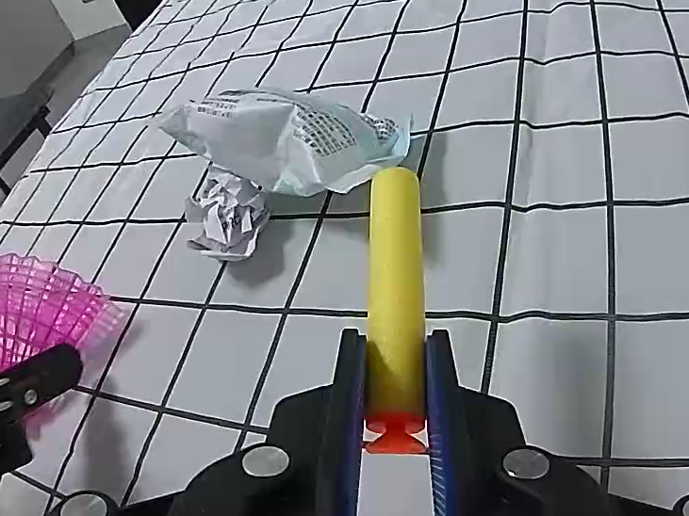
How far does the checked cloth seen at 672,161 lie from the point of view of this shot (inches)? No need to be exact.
Roughly 8 in.
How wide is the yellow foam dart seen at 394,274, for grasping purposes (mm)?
Roughly 12 mm.
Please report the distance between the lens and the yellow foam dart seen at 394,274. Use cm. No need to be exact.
Roughly 13 cm.
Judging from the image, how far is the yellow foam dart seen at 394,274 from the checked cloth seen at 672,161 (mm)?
Roughly 135 mm.
